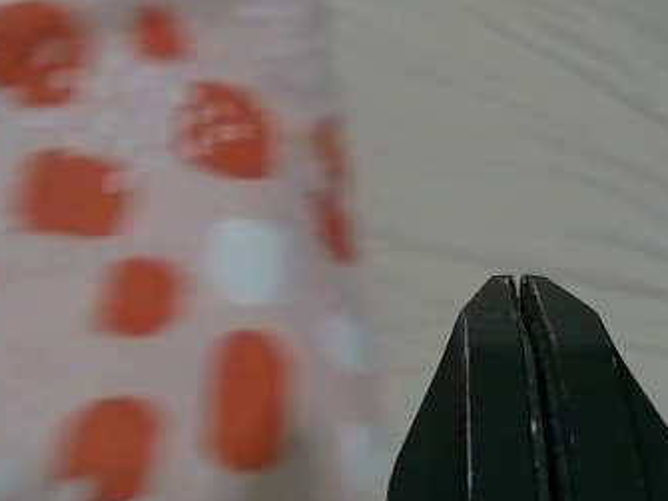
From where the camera sits, does pixel (559, 370) lie nearer than pixel (34, 258)?
1: Yes 2: No
=> 1
What's the z-distance of pixel (633, 238) from the camera?
1: 22 cm 2: 51 cm 3: 34 cm 4: 15 cm
=> 2
What's the straight distance from pixel (615, 356) over to pixel (142, 420)?
1: 9 cm 2: 13 cm 3: 6 cm
=> 2
What's the depth of pixel (142, 420) in this frame?
1: 5 cm 2: 19 cm 3: 10 cm 4: 38 cm
=> 2
